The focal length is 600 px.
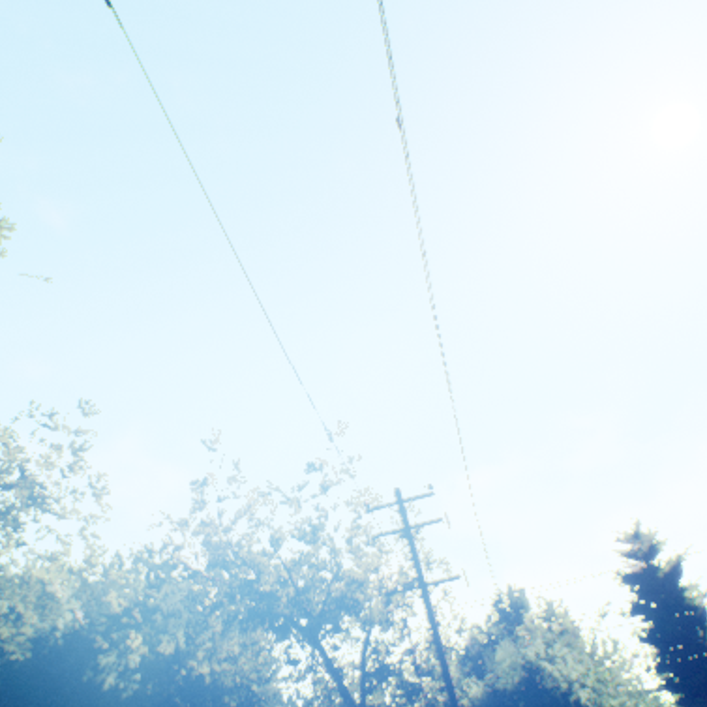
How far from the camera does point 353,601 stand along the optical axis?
44099mm

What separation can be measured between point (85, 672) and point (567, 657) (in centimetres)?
4987

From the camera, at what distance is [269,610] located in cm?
3788

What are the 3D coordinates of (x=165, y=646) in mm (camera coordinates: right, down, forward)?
(-17584, 27505, 51357)

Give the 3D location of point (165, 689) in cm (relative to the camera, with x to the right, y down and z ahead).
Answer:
(-1849, 3316, 5354)

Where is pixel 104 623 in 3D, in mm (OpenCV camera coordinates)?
(-26205, 28517, 57390)

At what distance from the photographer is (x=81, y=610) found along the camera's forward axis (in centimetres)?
6158

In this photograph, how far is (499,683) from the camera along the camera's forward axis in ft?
210

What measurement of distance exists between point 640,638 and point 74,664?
51.5 meters

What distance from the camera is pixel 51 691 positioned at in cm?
5146

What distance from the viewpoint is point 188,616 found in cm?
5940

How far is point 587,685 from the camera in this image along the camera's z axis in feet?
214

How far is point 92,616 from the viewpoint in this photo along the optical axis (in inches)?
2549

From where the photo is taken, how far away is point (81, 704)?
50665 millimetres
